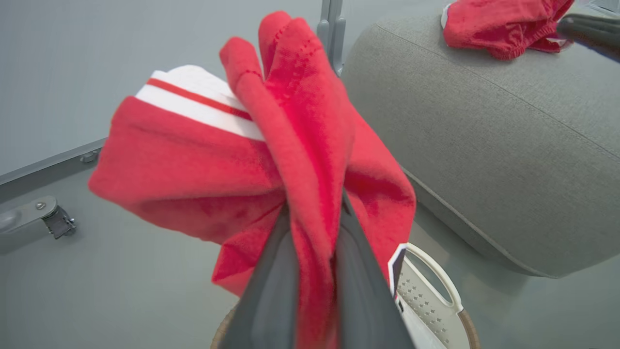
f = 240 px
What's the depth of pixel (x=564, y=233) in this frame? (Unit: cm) Roughly 32 centimeters
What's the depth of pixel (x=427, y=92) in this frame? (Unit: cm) Roughly 39 centimeters
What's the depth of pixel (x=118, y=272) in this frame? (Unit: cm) Roughly 42 centimeters
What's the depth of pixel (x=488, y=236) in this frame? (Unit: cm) Roughly 41 centimeters
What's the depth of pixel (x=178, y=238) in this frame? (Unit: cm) Roughly 47 centimeters
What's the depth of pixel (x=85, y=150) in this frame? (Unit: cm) Roughly 50 centimeters
